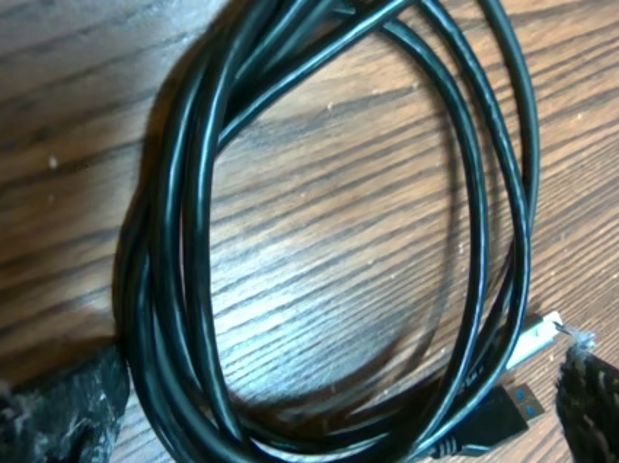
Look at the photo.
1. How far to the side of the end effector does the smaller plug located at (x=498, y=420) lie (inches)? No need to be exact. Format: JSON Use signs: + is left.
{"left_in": -2}
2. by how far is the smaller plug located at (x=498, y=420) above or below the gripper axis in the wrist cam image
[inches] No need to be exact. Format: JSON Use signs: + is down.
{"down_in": 2}
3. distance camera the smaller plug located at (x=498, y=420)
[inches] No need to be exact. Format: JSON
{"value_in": 6}
